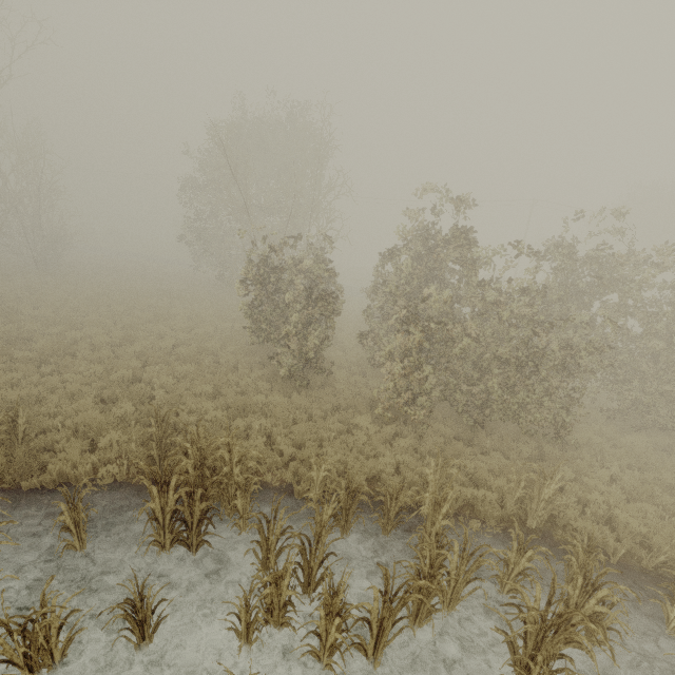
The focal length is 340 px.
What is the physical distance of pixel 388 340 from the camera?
1209 cm

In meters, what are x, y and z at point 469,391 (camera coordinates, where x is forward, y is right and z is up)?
(10.63, 4.17, -1.71)

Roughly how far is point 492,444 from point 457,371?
223 centimetres

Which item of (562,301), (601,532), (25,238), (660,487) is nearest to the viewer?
(601,532)

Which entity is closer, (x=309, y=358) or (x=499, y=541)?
(x=499, y=541)

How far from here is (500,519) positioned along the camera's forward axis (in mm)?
7301

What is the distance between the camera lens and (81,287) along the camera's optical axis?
22.1 m

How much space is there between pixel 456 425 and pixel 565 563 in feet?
15.2

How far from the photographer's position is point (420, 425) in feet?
33.5

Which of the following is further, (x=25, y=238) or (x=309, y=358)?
(x=25, y=238)

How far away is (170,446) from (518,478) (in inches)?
305

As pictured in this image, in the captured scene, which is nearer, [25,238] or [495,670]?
[495,670]

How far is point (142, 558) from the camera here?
5.64 metres

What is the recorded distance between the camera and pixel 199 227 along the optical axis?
24.1m

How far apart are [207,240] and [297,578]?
2295cm

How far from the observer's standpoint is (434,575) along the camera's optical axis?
4.73 metres

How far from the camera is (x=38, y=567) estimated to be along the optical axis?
530cm

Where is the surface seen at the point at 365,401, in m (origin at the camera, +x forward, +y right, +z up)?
(11.29, 0.93, -2.13)

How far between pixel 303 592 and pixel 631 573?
20.5ft

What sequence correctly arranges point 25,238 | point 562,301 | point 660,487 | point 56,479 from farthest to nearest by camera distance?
point 25,238 > point 562,301 > point 660,487 > point 56,479

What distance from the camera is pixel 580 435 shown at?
411 inches

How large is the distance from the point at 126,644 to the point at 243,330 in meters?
13.1

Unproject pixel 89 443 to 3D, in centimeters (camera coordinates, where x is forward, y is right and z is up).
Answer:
(780, -574, -245)
